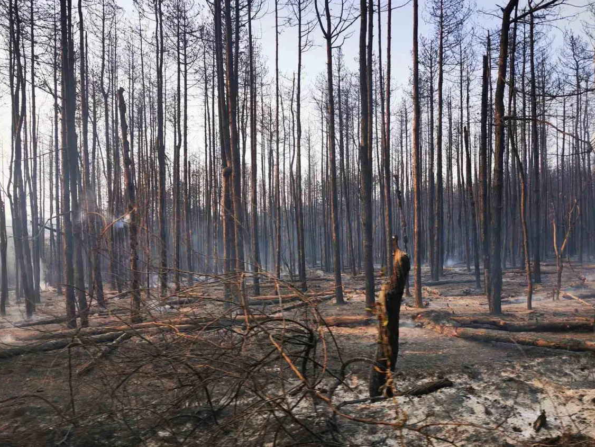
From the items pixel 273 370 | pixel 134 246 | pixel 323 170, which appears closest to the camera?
pixel 273 370

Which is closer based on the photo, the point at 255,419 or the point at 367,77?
the point at 255,419

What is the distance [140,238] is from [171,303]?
201 cm

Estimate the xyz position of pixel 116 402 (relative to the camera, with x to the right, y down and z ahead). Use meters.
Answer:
(-2.36, 2.32, 5.25)

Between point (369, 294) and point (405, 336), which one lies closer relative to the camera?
point (405, 336)

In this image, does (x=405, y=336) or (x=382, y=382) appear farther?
(x=405, y=336)

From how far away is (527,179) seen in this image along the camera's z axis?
27002 millimetres

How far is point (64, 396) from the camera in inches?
224

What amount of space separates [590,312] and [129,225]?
36.5 feet

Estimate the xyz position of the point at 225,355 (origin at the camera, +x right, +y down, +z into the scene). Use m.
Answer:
(-0.74, 1.35, 4.16)

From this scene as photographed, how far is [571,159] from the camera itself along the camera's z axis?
29984 millimetres

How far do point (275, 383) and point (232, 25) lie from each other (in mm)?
12460

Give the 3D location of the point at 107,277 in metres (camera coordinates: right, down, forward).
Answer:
(-8.54, 2.44, 18.12)

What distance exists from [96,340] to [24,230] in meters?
11.2

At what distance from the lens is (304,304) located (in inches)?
180

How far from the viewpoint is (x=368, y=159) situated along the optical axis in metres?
10.3

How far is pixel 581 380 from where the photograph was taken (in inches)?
229

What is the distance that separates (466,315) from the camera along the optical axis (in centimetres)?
955

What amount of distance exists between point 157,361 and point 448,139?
23.8m

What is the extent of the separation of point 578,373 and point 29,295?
15.1 meters

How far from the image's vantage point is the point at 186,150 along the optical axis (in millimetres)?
17646

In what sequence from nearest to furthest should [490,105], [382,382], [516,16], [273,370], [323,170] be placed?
[382,382] → [273,370] → [516,16] → [490,105] → [323,170]

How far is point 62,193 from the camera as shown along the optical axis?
33.9ft
